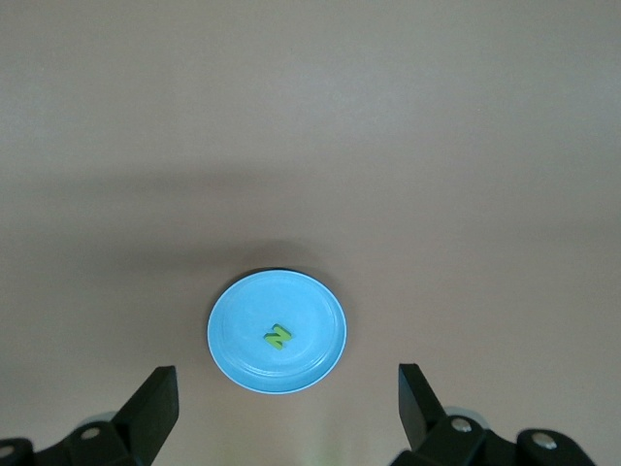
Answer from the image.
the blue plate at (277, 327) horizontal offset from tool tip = 38 millimeters to the left
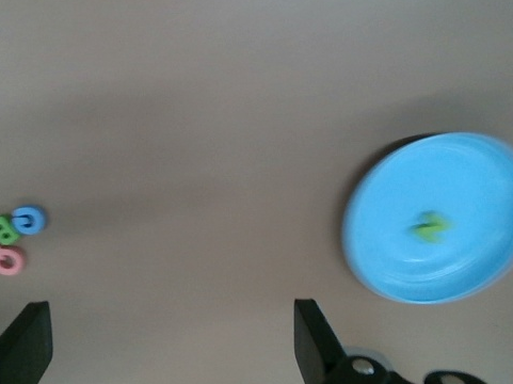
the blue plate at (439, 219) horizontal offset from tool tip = 279 millimeters to the right
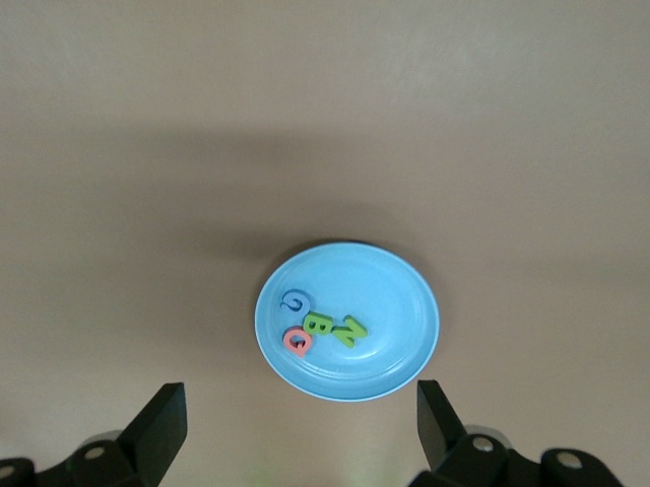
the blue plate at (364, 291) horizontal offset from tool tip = 53 millimeters to the right
